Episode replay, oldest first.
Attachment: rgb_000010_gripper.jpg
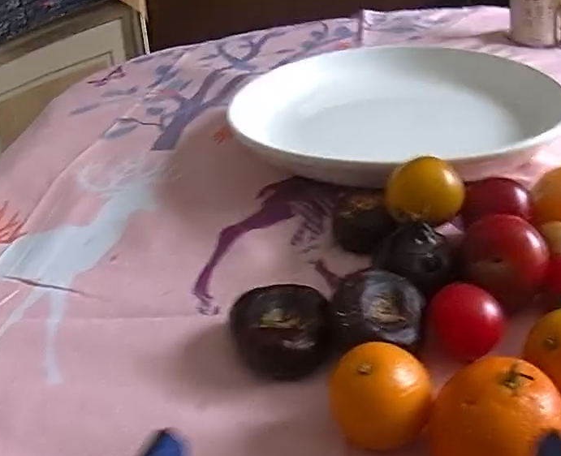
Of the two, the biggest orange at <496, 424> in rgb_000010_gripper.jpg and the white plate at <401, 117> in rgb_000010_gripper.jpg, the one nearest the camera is the biggest orange.
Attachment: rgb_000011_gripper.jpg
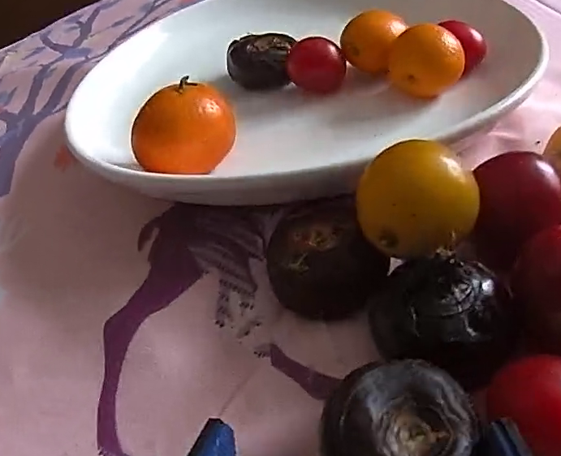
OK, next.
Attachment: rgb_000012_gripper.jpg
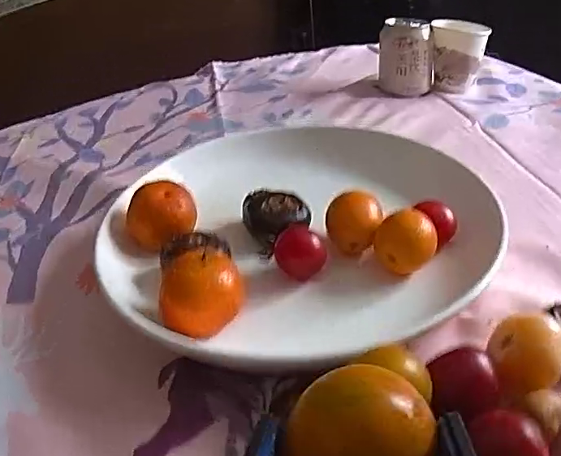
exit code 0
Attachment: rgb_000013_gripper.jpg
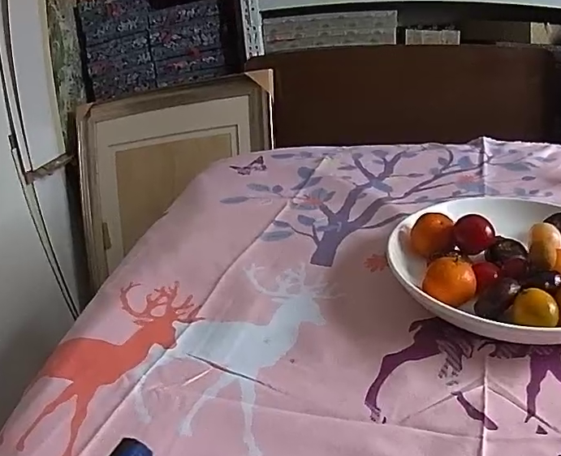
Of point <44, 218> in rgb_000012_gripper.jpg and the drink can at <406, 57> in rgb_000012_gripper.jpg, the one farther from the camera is the drink can at <406, 57> in rgb_000012_gripper.jpg.
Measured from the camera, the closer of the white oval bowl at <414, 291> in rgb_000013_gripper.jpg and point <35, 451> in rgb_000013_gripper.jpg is point <35, 451> in rgb_000013_gripper.jpg.
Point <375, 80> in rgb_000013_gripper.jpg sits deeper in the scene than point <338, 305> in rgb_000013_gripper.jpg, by 942 mm.
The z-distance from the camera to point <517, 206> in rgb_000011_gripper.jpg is 144 mm.
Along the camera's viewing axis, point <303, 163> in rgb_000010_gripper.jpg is 284 mm out.
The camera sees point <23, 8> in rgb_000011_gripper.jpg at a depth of 1010 mm.
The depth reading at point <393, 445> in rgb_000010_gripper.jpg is 148 mm.
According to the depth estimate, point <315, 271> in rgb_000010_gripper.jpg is 250 mm from the camera.
